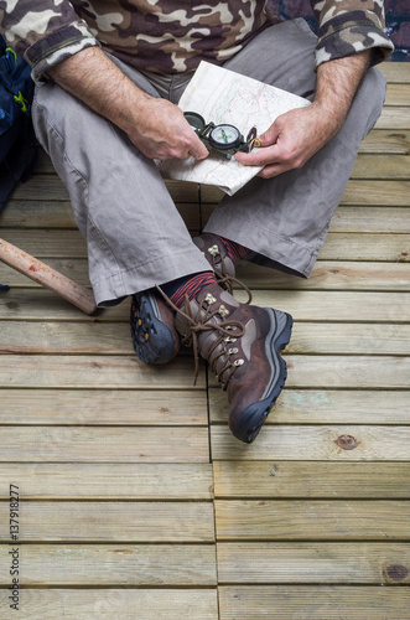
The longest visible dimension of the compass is 0.5 feet.
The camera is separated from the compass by 6.5 feet.
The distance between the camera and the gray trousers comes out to 6.3 feet.
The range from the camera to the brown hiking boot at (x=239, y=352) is 6.2 feet.
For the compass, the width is 0.2 feet.
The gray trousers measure 1.3 feet across.
